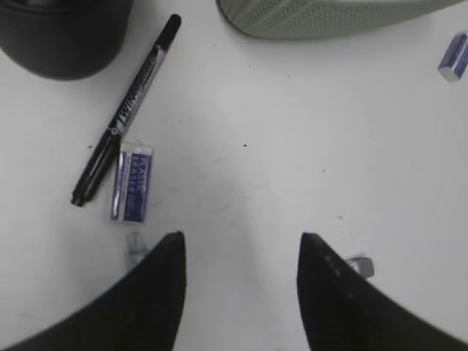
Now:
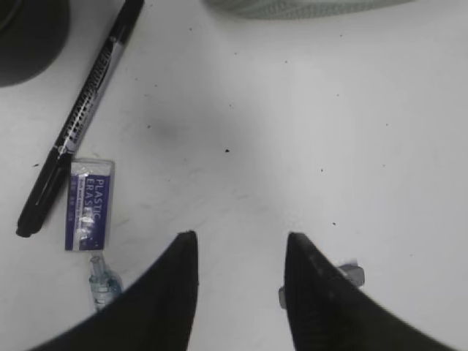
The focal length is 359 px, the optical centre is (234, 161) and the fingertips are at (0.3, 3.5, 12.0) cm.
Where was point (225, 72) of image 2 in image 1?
[241, 80]
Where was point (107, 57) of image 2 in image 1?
[153, 60]
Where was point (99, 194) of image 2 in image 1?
[142, 171]
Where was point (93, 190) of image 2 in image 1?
[138, 167]
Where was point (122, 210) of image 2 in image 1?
[156, 192]
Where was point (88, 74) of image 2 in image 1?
[136, 75]
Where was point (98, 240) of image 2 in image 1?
[139, 213]
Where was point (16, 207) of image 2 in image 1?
[71, 179]
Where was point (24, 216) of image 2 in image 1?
[79, 185]
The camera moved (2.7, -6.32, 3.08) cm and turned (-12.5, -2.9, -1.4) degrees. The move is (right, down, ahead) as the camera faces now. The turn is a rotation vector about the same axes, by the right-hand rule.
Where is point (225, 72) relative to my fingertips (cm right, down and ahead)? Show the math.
Match in image 1: (241, 80)
Lens distortion: small
Corrected for the turn = (241, 80) rotated by (12.5, 2.9, 1.4) degrees = (264, -8)
Shift in y = -8 − 72 = -80 px
Pixels from centre = -8 − 161 = -169 px
Depth = (focal length × move down − pixels from centre × move ahead) ÷ shift = (359 × (-6.32) − (-169) × 3.08) ÷ (-80) = (-2268.88 − (-520.52)) ÷ (-80) = -1748.36 ÷ (-80) = 21.9 cm
Right of the camera = (x − centre x) × depth ÷ focal length = (225 − 234) × 21.9 ÷ 359 = -0.5 cm
Down from the camera = (y − centre y) × depth ÷ focal length = (72 − 161) × 21.9 ÷ 359 = -5.4 cm
Offset = (right, down, depth) − fingertips = (-0.5, -5.4, 21.9) − (0.3, 3.5, 12.0) = (-0.8, -8.9, 9.9) cm
Would the fingertips close on that exact spot? no
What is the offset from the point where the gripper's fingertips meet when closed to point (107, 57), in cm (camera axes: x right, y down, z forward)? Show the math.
Match in image 1: (153, 60)
Lens distortion: small
Corrected for the turn = (153, 60) rotated by (12.5, 2.9, 1.4) degrees = (169, -32)
Shift in y = -32 − 57 = -89 px
Pixels from centre = -32 − 161 = -193 px
Depth = (focal length × move down − pixels from centre × move ahead) ÷ shift = (359 × (-6.32) − (-193) × 3.08) ÷ (-89) = (-2268.88 − (-594.44)) ÷ (-89) = -1674.44 ÷ (-89) = 18.8 cm
Right of the camera = (x − centre x) × depth ÷ focal length = (107 − 234) × 18.8 ÷ 359 = -6.7 cm
Down from the camera = (y − centre y) × depth ÷ focal length = (57 − 161) × 18.8 ÷ 359 = -5.4 cm
Offset = (right, down, depth) − fingertips = (-6.7, -5.4, 18.8) − (0.3, 3.5, 12.0) = (-7.0, -8.9, 6.8) cm
Would the fingertips close on that exact spot? no
